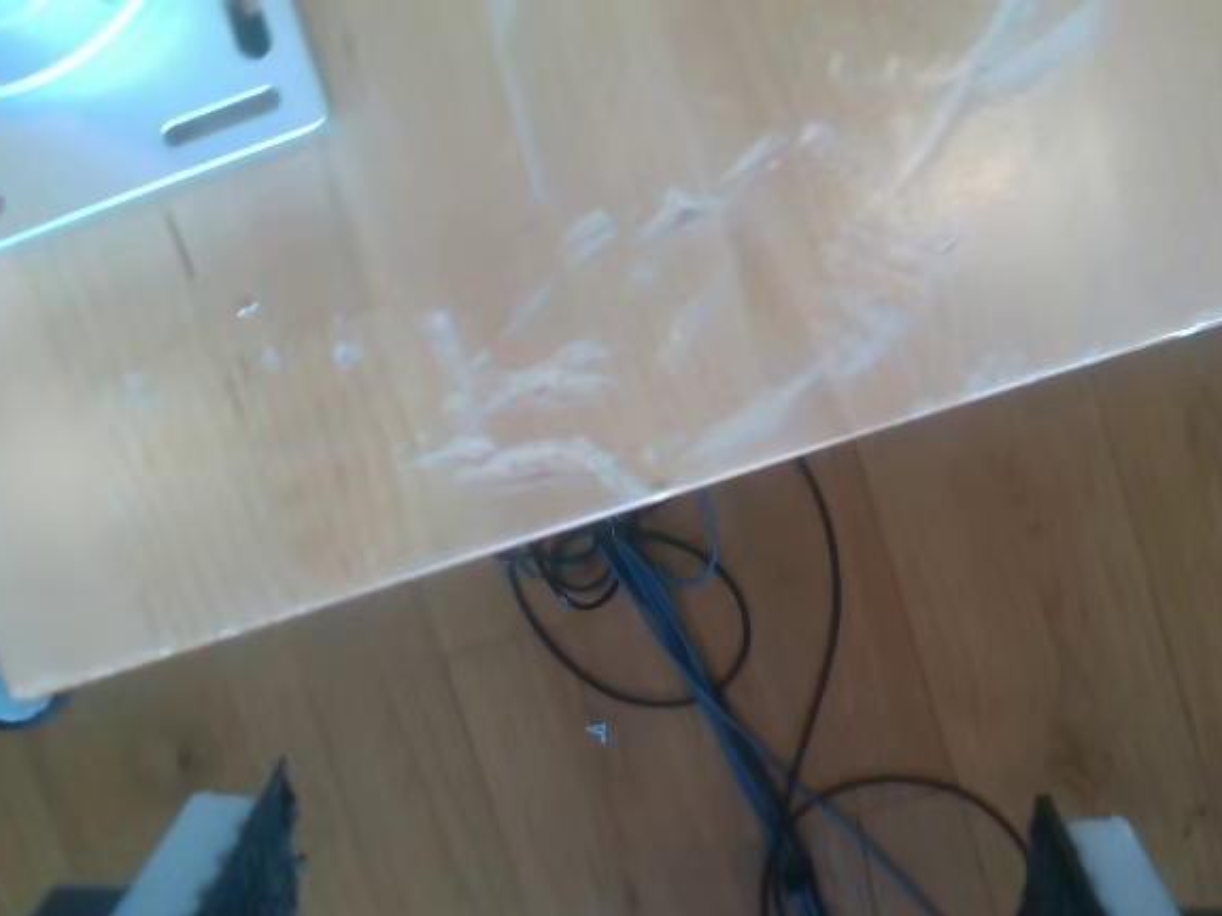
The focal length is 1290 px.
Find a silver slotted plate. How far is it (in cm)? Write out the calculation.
Location: (168, 105)
Edges: (103, 49), (155, 188)
Apparent span = sqrt((155 - 103)**2 + (188 - 49)**2) = 148 px
Real span ~ 3.5 cm
Distance = focal length * real span / apparent span = 1290 * 3.5 / 148 = 30.5 cm
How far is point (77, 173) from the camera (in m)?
0.325
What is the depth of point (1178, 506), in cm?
85.2
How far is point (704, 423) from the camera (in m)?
0.326
